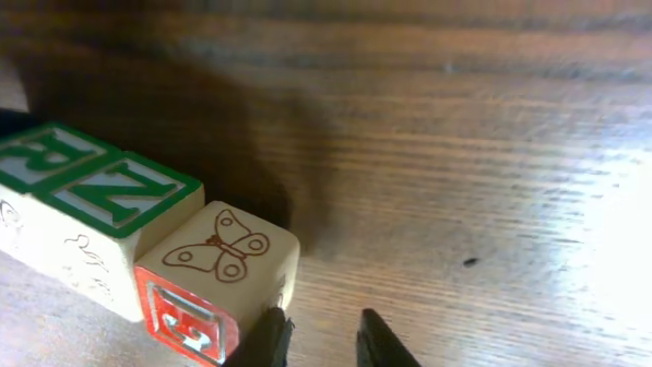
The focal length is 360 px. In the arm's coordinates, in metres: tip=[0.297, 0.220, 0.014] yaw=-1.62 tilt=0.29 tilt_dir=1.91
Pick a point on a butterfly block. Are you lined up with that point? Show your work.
Butterfly block: pixel (223, 253)
Spot straight below the gripper: (338, 268)
Offset right in the image ≈ -0.025 m
Offset up in the image ≈ 0.020 m
Image right, in the arm's axes = (cos(yaw), sin(yaw)) = (cos(-1.62), sin(-1.62)) = (-0.049, -0.999)
Image up, in the arm's axes = (-sin(yaw), cos(yaw)) = (0.999, -0.049)
Move = offset right × image right + offset up × image up = -0.025 × (-0.049, -0.999) + 0.020 × (0.999, -0.049) = (0.021, 0.024) m
Target = tip + move = (0.297, 0.220) + (0.021, 0.024) = (0.318, 0.244) m
Distance to move = √(0.021² + 0.024²) = 0.032 m
Lined up (within 0.02 m)? 0.032 ≥ 0.02, so no
